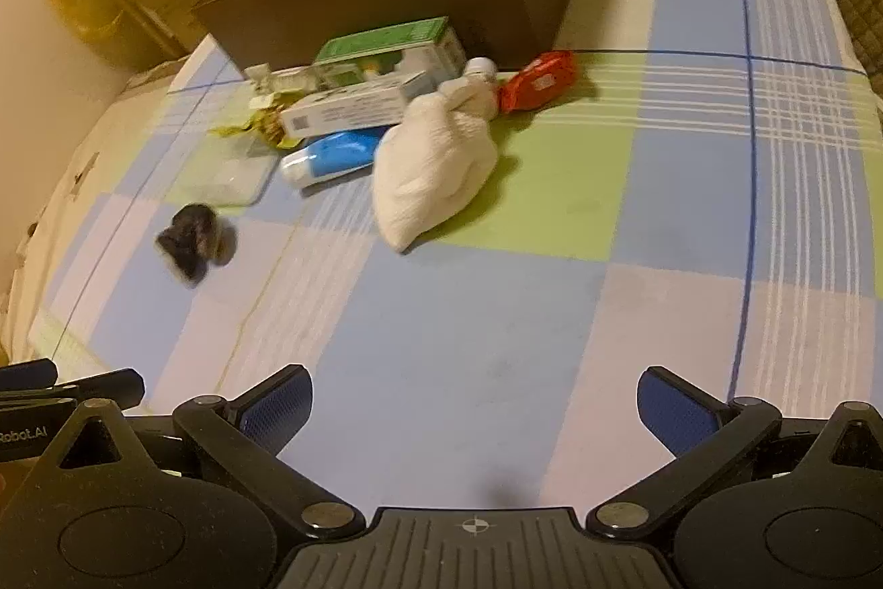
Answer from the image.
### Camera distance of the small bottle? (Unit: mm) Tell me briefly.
Along the camera's viewing axis, the small bottle is 339 mm out.

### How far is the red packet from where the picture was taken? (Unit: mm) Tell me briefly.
Relative to the camera, the red packet sits at a depth of 314 mm.

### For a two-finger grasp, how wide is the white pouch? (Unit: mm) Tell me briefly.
A gripper closing on the white pouch needs an opening of about 66 mm.

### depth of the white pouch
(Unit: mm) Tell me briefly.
In camera coordinates, the white pouch has a depth of 277 mm.

